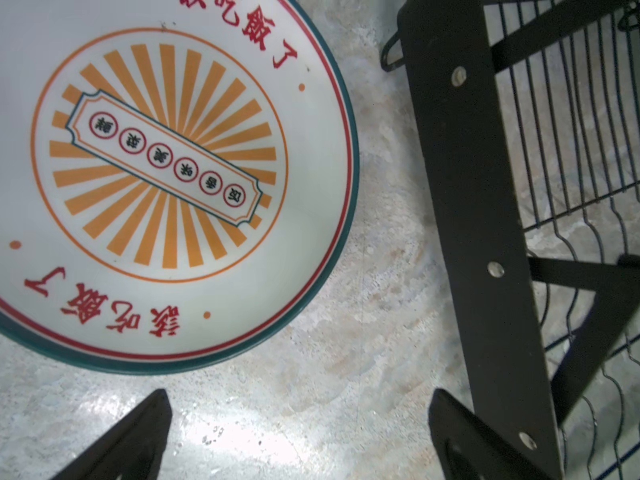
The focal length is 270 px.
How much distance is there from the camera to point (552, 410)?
0.467 ft

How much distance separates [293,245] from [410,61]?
124 millimetres

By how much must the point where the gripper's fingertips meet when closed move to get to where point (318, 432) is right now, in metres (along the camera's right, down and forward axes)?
(0.006, 0.066, 0.083)

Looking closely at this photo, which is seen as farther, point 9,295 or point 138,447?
point 9,295

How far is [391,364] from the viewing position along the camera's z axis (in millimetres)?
196

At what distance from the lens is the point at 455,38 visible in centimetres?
14.0

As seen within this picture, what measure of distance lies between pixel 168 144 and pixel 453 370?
0.246m

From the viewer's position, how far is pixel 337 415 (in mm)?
181

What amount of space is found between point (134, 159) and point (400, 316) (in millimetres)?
190

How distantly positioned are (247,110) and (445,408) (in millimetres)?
159

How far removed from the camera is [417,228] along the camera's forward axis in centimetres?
20.3

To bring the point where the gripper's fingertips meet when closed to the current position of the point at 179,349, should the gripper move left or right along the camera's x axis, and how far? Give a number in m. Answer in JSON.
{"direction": "left", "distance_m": 0.063}

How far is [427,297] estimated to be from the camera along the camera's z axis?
0.678 feet

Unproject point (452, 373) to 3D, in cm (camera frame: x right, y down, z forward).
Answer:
(10.2, 9.7, 21.6)

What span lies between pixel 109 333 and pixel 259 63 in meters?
0.154

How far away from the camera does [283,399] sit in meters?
0.168

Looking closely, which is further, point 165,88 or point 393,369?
point 393,369

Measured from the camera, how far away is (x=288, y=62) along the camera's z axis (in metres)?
0.154

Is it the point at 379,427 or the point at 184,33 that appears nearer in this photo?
the point at 184,33

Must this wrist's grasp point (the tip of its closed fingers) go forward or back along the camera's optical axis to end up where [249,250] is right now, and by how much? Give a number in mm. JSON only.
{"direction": "forward", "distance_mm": 62}

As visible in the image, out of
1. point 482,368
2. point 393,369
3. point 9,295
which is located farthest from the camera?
point 393,369

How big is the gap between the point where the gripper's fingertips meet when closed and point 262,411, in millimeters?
89

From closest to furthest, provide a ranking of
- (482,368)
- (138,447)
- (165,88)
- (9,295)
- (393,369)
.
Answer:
(138,447) → (9,295) → (165,88) → (482,368) → (393,369)

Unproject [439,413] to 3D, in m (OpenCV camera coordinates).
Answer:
(0.039, 0.053, 0.090)

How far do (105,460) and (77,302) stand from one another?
3.61 inches

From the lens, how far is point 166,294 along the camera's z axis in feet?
0.452

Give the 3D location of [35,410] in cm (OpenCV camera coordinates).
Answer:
(-14.3, 8.0, 12.3)
